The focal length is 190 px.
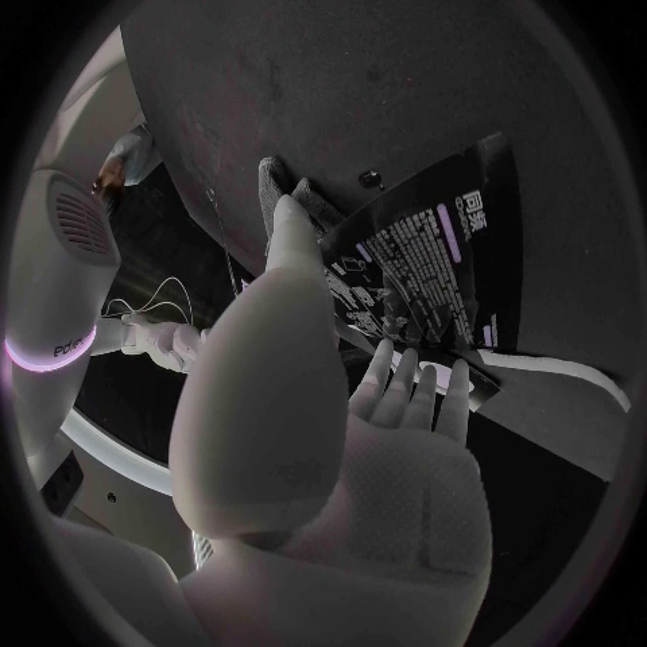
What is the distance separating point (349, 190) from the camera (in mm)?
103

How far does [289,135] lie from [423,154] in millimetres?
82

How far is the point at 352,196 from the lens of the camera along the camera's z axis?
0.348 feet

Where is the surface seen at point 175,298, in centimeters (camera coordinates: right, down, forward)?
(-97.5, -13.6, 95.0)

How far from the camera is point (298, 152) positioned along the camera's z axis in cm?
10.0

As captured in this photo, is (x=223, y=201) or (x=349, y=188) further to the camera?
(x=223, y=201)

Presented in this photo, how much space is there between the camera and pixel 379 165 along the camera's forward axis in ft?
0.259

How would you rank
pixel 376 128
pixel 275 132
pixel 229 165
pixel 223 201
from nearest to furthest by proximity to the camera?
pixel 376 128 < pixel 275 132 < pixel 229 165 < pixel 223 201

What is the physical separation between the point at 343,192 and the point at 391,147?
44mm

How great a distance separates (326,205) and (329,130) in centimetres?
4.2

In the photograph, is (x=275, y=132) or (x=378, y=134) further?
(x=275, y=132)

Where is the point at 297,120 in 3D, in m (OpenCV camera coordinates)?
(-0.017, -0.095, 0.080)

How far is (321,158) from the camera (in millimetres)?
95

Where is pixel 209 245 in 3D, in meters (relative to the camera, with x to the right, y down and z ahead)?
(-0.817, -0.443, 1.090)

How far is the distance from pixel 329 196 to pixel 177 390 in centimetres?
157.1

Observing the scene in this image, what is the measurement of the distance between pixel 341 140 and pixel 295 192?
1.84 inches

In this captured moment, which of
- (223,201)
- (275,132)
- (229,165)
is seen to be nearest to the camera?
(275,132)

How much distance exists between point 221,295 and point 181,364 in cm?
90.9

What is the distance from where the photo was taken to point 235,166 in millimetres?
146

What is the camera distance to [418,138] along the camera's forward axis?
5.7cm

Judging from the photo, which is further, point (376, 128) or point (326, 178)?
point (326, 178)

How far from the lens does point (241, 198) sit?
0.197 m

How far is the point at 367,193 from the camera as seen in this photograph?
0.098 meters
